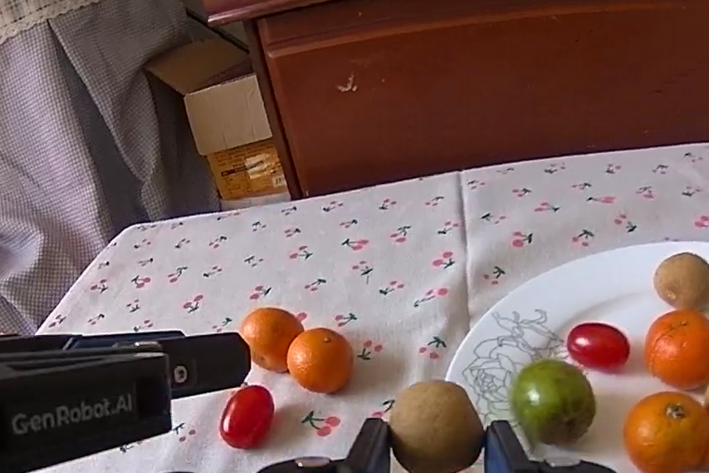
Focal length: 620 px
Question: Which side of the green fruit near column 550, row 391 is the red tomato near column 246, row 418 not on, left or right?
Answer: Right.

Question: Gust hitting the green fruit near column 550, row 391 on its centre-facing side: would it move right or left in the photo?
Answer: Right.

Question: Taking x to grow rightward, would the offset dx = x_centre - x_object for the red tomato near column 246, row 418 be negative or positive?
Answer: Positive.

